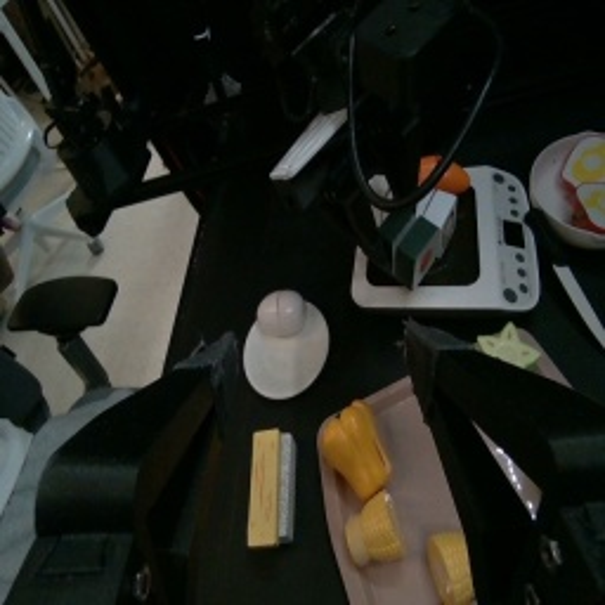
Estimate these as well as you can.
Prompt: Which object lies further away from the lens, the surface at <237, 317> or the surface at <433, 289>?
Response: The surface at <237, 317> is the farther one.

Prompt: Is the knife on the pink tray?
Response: No, the knife is lying to the right, off the tray.

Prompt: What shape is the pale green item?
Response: Star-shaped.

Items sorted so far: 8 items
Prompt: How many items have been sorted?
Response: 8 items.

Prompt: Would the spot located at <296, 358> be more than 100 centimeters from the camera in this shot?
Response: No.

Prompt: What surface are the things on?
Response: They are on a black tabletop.

